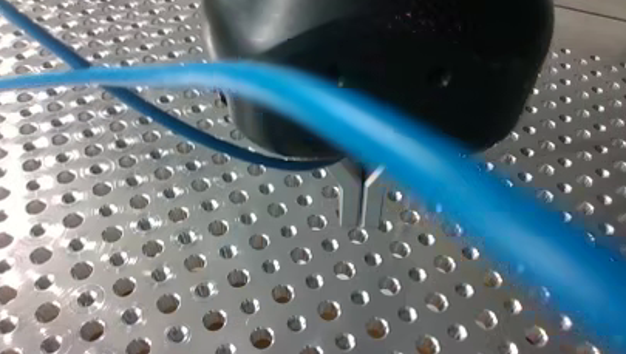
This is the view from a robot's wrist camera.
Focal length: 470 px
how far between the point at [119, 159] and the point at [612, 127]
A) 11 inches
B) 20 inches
A) 11 inches
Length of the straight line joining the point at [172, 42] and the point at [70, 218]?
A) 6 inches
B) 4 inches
A) 6 inches
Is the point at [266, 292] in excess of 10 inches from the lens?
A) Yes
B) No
B) No
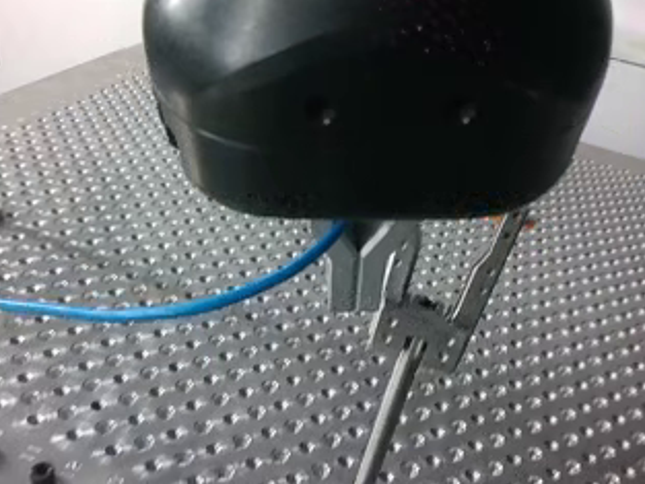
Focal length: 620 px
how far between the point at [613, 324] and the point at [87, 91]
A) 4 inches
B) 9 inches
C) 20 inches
C) 20 inches
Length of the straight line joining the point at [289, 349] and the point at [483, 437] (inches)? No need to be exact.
5 inches
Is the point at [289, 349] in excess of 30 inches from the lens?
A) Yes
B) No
B) No
